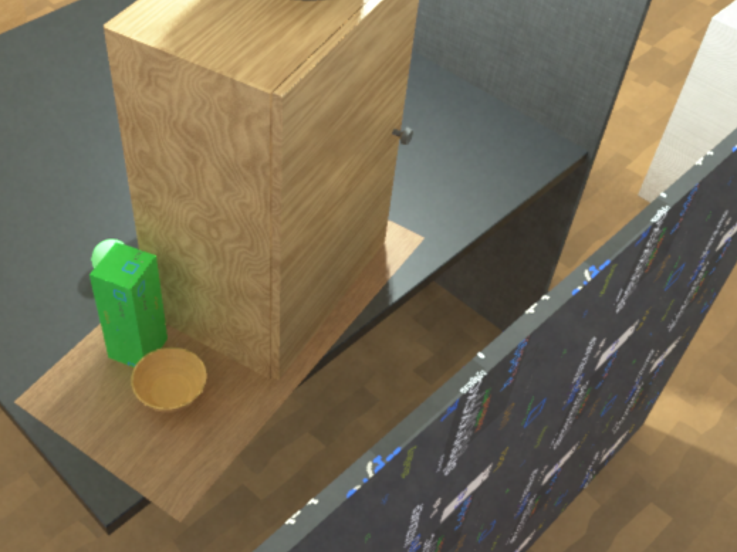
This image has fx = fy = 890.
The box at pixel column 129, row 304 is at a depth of 126 cm.
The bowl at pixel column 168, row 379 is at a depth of 138 cm.
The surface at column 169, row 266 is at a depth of 133 cm.
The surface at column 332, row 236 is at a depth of 134 cm.
